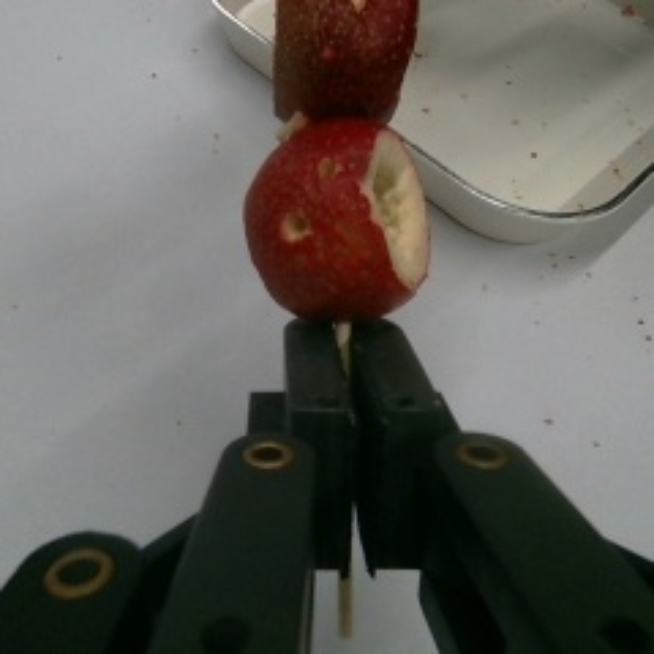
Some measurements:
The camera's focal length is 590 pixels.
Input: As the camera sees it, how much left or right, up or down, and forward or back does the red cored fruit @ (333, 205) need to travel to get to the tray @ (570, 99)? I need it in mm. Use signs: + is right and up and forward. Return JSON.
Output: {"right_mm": 90, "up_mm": 60, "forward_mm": 117}
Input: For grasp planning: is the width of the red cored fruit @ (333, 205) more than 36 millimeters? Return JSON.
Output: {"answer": false}
